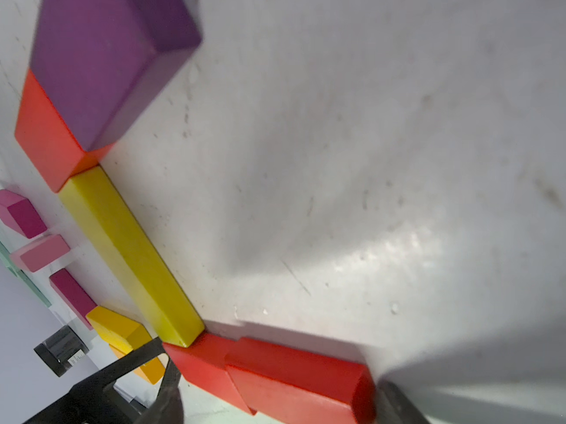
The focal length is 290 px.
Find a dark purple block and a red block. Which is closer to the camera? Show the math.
Dark purple block: at (118, 37), depth ~ 6.2 cm
Red block: at (312, 390), depth ~ 9.5 cm
Compare the depths: 6.2 < 9.5
Closer: dark purple block
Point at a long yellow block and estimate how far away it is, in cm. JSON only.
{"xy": [95, 204], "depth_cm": 12.6}
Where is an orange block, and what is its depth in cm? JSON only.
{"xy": [46, 139], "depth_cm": 11.3}
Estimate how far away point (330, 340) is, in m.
0.099
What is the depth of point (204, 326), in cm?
15.5
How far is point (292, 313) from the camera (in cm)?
10.5
